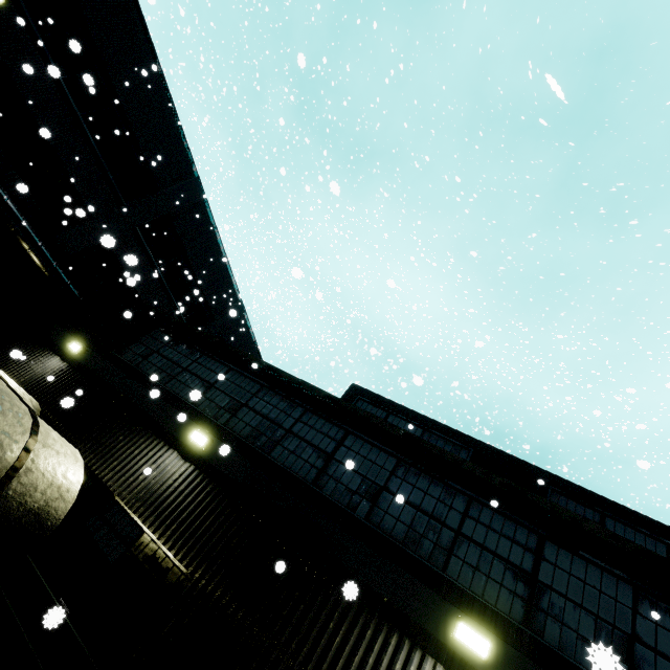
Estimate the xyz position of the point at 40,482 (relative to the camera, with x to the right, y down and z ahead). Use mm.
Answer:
(-3983, 1988, 4527)

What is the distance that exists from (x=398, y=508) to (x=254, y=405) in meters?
4.06

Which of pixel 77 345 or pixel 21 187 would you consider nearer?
pixel 21 187

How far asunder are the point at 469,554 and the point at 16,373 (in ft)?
41.5

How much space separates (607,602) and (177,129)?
21.3 meters

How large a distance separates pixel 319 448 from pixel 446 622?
11.6 ft

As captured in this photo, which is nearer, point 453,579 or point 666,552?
point 453,579

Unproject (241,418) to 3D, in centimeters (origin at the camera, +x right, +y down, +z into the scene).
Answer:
(-225, 200, 805)

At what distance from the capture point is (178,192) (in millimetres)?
16938

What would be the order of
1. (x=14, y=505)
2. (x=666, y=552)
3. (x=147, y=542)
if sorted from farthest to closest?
(x=666, y=552) → (x=147, y=542) → (x=14, y=505)

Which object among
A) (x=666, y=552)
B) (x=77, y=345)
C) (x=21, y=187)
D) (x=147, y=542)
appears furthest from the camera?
(x=77, y=345)

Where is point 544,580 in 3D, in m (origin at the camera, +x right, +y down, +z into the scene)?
(3.26, 3.82, 5.21)

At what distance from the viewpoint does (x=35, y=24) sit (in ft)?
37.5

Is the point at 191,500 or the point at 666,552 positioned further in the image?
the point at 666,552

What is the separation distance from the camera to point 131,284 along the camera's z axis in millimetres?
5711

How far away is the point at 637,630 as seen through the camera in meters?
4.70

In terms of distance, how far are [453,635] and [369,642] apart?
119cm

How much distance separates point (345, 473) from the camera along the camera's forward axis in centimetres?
678

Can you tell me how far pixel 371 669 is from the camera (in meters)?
4.57

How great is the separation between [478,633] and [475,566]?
0.96 m

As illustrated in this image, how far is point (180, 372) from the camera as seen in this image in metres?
9.42

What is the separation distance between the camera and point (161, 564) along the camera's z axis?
589 centimetres

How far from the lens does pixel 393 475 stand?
21.8 ft
